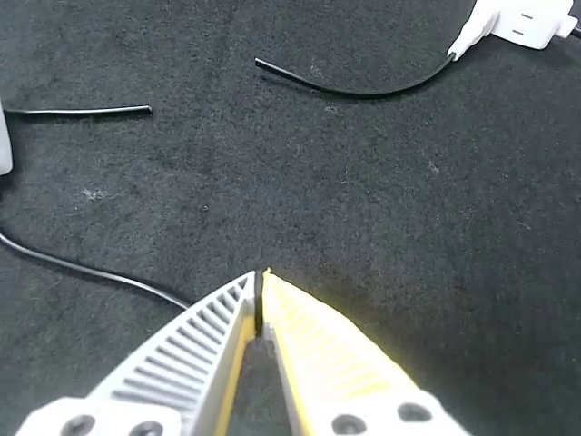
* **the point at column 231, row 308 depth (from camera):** 11.6 centimetres.
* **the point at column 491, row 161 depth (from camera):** 21.5 centimetres.
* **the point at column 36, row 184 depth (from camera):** 19.7 centimetres.
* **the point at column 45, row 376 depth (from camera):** 15.9 centimetres.
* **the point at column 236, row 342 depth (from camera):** 10.7 centimetres.
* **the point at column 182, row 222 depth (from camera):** 19.1 centimetres.
